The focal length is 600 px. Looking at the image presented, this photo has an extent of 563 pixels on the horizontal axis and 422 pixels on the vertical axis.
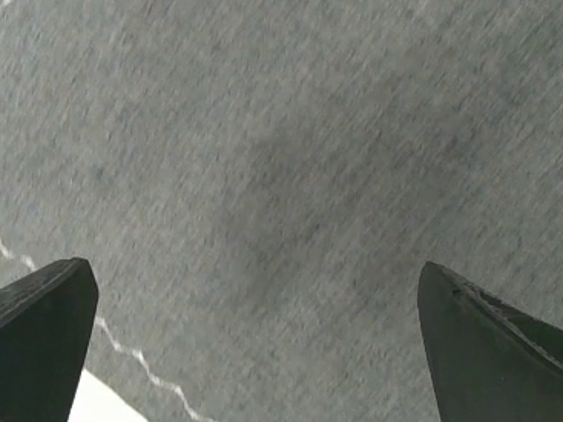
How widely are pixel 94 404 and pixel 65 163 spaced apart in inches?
4.29

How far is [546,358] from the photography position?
0.086 meters

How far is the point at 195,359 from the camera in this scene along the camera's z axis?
25.3cm

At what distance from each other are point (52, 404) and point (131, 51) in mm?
160

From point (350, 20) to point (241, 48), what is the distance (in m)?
0.043

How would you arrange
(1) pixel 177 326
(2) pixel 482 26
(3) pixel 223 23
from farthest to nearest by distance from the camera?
(1) pixel 177 326
(3) pixel 223 23
(2) pixel 482 26

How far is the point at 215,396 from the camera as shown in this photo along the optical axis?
253 millimetres

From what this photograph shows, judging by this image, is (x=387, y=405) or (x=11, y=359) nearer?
(x=11, y=359)

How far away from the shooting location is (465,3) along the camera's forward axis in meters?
0.207

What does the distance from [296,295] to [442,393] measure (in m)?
0.117

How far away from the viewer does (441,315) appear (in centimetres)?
12.7

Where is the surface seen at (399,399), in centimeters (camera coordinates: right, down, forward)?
(4.6, 7.4, 23.4)

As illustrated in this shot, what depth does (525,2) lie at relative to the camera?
7.97 inches

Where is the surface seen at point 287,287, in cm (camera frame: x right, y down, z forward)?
(0.2, 3.1, 23.8)

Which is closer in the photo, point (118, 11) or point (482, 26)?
point (482, 26)

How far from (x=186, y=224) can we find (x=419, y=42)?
115 millimetres

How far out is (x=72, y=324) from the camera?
0.434 ft

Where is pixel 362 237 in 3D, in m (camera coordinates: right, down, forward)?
(0.030, 0.010, 0.228)

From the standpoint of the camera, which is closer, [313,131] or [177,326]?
[313,131]

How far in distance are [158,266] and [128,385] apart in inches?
2.27

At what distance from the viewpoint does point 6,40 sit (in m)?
0.257

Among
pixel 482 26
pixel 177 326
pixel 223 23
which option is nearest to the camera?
pixel 482 26

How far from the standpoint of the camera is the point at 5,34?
0.841 feet
